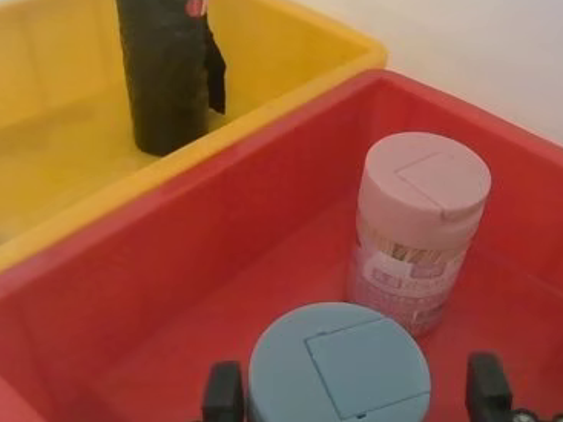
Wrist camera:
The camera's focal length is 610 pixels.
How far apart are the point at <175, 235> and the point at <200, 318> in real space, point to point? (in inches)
~1.9 inches
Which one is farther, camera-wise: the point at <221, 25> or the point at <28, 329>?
The point at <221, 25>
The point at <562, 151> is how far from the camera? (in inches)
~10.7 inches
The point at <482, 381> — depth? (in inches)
~6.0 inches
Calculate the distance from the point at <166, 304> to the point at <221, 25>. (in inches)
~8.2 inches
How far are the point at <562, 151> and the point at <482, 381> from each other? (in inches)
~6.2 inches
